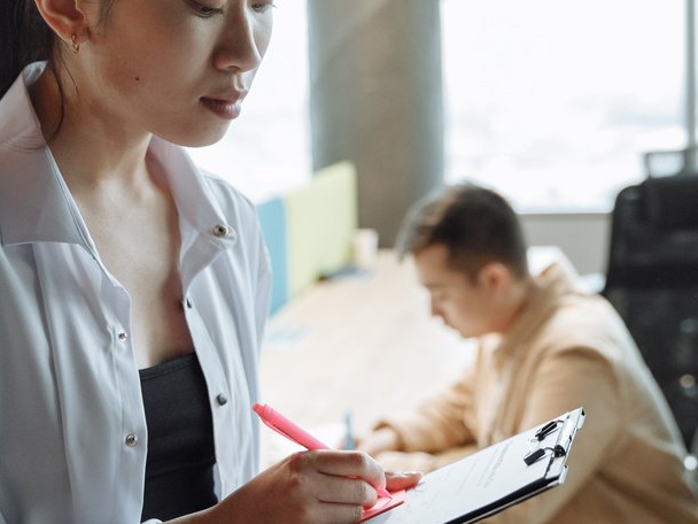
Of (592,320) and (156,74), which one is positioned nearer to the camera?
(156,74)

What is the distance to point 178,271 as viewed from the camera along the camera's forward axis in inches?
45.9

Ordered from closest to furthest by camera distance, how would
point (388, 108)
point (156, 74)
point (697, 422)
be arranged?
point (156, 74)
point (697, 422)
point (388, 108)

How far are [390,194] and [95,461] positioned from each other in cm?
406

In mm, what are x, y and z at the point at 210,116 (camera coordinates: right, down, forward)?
(-104, -111, 992)

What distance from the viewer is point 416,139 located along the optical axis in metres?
5.00

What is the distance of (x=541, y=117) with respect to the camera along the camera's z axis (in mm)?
5982

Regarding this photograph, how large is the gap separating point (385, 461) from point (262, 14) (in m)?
1.33

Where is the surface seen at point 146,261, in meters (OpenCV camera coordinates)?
(-0.18, 0.00, 1.16)

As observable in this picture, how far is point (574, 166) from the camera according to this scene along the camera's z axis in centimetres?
600

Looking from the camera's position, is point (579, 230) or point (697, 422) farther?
point (579, 230)

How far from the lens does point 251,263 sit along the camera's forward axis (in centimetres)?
127

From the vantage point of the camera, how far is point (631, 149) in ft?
19.5

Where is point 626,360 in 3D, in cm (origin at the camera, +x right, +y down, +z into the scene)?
(45, 16, 203)

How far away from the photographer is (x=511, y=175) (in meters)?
6.02

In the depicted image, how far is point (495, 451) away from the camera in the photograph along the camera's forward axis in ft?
3.43

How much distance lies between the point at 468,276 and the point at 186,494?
1.08 meters

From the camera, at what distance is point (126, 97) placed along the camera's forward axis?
39.2 inches

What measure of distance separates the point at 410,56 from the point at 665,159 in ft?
4.49

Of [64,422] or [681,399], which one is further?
[681,399]

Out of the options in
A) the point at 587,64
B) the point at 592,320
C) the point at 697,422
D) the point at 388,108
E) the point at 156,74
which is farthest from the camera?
the point at 587,64

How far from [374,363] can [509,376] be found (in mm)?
823

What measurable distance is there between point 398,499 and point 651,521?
1.16 m
